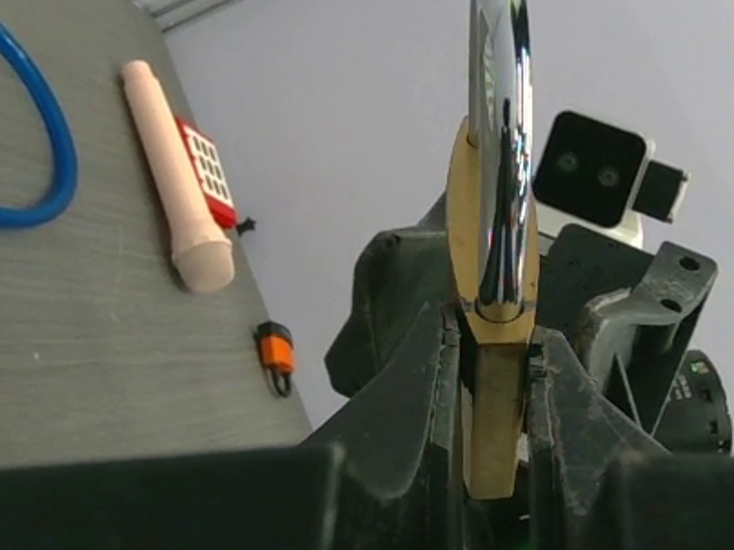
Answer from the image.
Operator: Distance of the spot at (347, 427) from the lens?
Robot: Around 9.5 cm.
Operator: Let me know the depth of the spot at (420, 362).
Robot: 11.9 cm.
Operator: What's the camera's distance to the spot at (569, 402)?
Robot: Looks like 9.9 cm.
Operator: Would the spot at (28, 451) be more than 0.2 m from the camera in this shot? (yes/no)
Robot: Yes.
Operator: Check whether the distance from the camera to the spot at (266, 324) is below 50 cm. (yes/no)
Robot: No.
